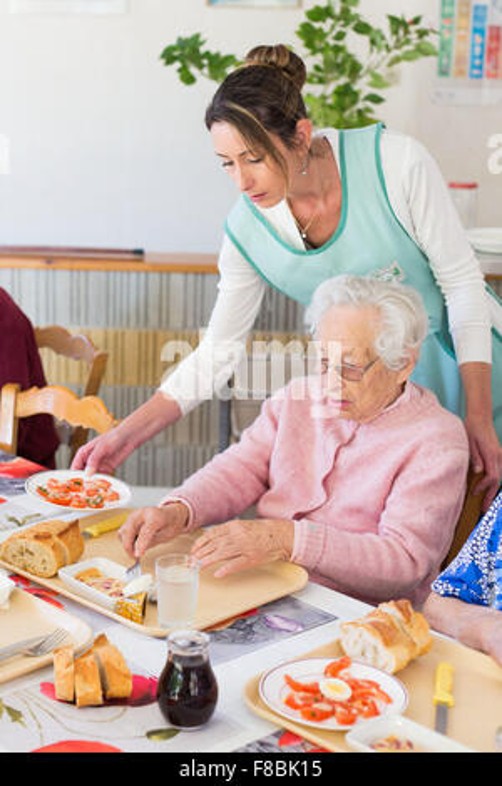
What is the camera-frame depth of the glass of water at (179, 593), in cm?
121.7
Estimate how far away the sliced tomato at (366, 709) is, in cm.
102.1
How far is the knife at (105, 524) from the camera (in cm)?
158.1
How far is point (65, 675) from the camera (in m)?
1.048
